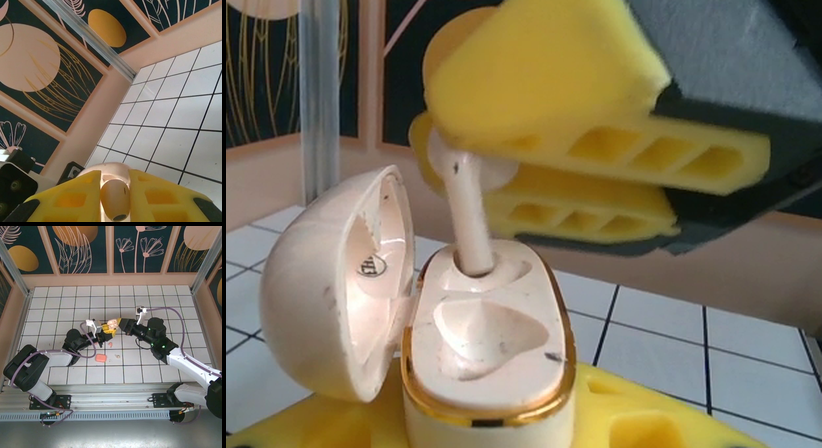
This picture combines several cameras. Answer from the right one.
<question>More than 6.7 centimetres between the camera and the beige earbud seen at (467,219)?</question>
<answer>yep</answer>
<question>What's the camera's distance to the spot at pixel (638,47)?</question>
<answer>~8.1 centimetres</answer>
<question>Is the charging case seen at (484,436) less than 3.1 centimetres from the camera?</question>
<answer>nope</answer>
